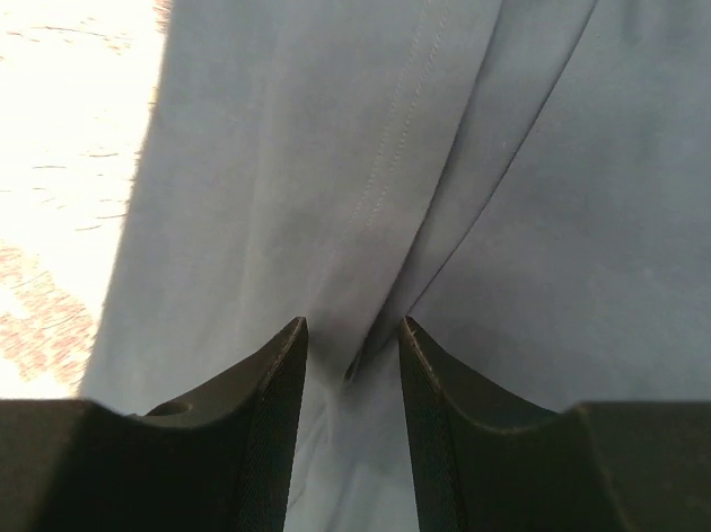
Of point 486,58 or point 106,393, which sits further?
point 106,393

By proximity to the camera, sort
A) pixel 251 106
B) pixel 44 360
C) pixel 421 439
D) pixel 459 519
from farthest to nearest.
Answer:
pixel 44 360 → pixel 251 106 → pixel 421 439 → pixel 459 519

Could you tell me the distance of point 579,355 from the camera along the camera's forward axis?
0.467 feet

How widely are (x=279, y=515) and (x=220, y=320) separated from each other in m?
0.105

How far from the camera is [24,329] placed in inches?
10.01

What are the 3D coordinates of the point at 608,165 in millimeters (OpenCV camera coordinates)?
(75, -30, 130)

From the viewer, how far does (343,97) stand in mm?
153

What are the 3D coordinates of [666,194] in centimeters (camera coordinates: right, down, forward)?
(9.0, -2.1, 12.6)

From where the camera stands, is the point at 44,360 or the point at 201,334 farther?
the point at 44,360

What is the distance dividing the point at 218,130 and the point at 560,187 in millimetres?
129

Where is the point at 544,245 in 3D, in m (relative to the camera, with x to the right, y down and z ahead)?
(0.060, -0.007, 0.140)

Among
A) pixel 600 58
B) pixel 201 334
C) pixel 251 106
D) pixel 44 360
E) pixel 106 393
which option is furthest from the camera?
pixel 44 360

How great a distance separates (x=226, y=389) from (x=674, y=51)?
14.3cm

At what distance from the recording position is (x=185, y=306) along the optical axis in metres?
0.193

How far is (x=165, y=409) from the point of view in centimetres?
7.5

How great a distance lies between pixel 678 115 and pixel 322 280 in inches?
4.74

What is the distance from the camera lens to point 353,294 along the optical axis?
161mm

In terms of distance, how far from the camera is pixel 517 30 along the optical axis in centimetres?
13.2

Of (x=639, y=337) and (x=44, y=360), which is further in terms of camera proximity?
(x=44, y=360)

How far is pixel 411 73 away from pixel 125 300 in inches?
6.38

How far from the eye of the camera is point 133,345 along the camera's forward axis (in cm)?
20.8

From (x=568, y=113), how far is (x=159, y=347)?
188 mm

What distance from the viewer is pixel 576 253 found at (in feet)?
0.452
